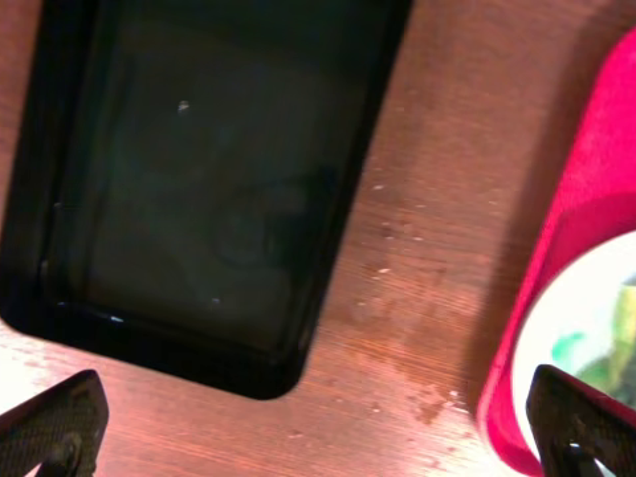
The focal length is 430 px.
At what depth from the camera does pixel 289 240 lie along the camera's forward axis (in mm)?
275

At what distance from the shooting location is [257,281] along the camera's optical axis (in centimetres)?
27.9

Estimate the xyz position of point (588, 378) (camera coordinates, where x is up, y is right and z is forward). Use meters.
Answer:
(-0.091, 0.177, 0.277)

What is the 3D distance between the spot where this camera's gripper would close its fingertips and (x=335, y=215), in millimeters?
184

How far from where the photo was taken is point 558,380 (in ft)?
0.279

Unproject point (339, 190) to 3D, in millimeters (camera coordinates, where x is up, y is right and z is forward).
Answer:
(30, 14, 270)

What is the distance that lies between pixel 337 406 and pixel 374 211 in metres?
0.135

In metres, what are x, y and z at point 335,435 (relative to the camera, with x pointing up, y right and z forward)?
(-0.136, 0.012, 0.295)

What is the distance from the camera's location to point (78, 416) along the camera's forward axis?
0.084 m

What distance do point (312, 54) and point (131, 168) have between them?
0.132 meters

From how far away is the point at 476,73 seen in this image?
26.2 cm

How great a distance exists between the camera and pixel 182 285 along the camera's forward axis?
280 mm

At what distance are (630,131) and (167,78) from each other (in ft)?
0.945

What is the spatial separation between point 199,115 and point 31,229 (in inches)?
4.84

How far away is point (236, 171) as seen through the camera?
27.0cm

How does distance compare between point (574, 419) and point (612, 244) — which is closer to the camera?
point (574, 419)

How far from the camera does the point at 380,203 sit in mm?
274

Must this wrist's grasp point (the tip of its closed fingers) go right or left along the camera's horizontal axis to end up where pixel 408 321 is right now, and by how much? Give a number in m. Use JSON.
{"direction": "right", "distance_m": 0.060}

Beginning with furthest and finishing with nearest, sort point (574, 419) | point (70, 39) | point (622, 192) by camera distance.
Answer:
point (622, 192)
point (70, 39)
point (574, 419)

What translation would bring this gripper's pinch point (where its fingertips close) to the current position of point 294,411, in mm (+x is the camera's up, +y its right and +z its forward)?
(-84, -15, 198)

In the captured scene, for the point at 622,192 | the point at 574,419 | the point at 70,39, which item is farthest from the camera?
the point at 622,192

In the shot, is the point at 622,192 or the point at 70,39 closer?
the point at 70,39

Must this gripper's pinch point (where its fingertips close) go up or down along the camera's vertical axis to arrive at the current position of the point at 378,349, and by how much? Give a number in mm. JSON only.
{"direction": "down", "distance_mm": 40}

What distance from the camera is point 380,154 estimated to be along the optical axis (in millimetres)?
270

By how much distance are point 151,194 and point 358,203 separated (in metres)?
0.131

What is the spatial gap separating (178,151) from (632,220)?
11.48 inches
